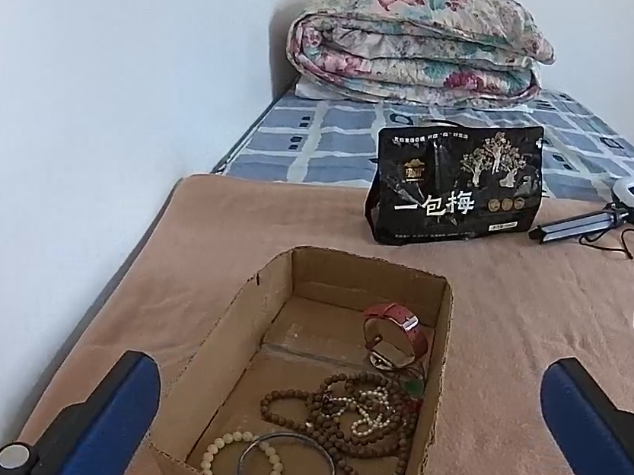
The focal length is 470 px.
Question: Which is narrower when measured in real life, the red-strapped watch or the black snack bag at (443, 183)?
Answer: red-strapped watch

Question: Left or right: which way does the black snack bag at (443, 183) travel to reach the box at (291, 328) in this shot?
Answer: left

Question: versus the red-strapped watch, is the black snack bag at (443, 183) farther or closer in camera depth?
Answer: farther

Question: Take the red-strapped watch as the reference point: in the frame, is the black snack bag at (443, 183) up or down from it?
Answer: up

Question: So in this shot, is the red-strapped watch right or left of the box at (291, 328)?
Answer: right

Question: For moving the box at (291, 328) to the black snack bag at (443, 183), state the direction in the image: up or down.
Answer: up

